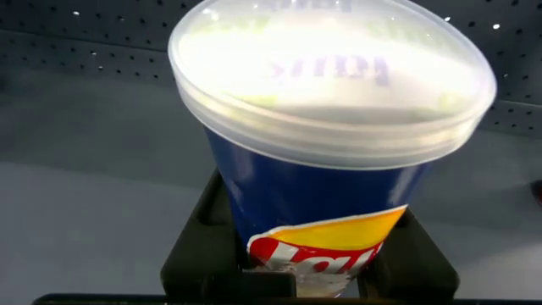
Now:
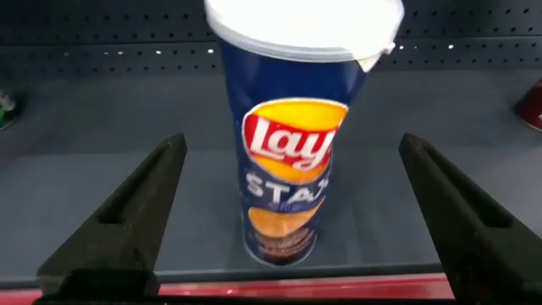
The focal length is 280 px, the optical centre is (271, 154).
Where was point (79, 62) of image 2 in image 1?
[64, 56]
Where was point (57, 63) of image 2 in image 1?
[40, 54]
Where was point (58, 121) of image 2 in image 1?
[25, 122]
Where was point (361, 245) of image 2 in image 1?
out of view
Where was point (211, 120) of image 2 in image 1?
[195, 149]
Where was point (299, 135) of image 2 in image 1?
moved
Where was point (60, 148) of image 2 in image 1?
[19, 158]
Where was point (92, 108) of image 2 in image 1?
[68, 113]
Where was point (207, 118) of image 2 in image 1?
[191, 145]
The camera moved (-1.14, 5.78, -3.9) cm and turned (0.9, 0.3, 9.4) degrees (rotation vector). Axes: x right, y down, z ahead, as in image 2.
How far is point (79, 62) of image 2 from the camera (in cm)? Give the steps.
In image 1: (64, 56)
Lens distortion: small
Corrected for the turn = (64, 56) rotated by (-0.9, -0.3, -9.4) degrees = (50, 96)
Parallax in y = 96 - 62 = 34 px
Pixels from centre = 96 - 154 = -58 px
Depth = (focal length · move down - pixels from centre · move ahead) / parallax = (280 · 5.78 - (-58) · (-3.9)) / 34 = (1618.4 - 226.2) / 34 = 1392.2 / 34 = 40.9 cm
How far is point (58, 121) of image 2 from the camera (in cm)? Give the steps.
In image 1: (25, 122)
Lens distortion: small
Corrected for the turn = (25, 122) rotated by (-0.9, -0.3, -9.4) degrees = (21, 167)
Parallax in y = 167 - 121 = 46 px
Pixels from centre = 167 - 154 = 13 px
Depth = (focal length · move down - pixels from centre · move ahead) / parallax = (280 · 5.78 - 13 · (-3.9)) / 46 = (1618.4 - (-50.7)) / 46 = 1669.1 / 46 = 36.3 cm
